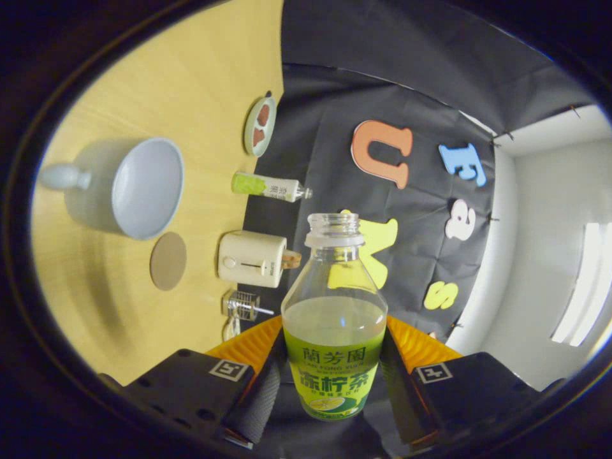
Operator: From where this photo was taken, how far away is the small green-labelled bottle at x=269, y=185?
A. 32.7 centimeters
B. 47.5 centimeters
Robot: B
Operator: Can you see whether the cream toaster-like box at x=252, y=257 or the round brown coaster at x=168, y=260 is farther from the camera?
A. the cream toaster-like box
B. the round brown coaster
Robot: A
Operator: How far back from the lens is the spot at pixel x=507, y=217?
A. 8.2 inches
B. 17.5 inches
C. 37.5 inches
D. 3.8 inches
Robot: C
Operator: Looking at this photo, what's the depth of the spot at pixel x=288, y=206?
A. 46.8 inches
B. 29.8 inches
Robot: B
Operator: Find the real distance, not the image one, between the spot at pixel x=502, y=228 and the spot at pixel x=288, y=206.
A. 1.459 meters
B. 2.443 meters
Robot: A
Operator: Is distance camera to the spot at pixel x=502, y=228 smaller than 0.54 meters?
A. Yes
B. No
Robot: B
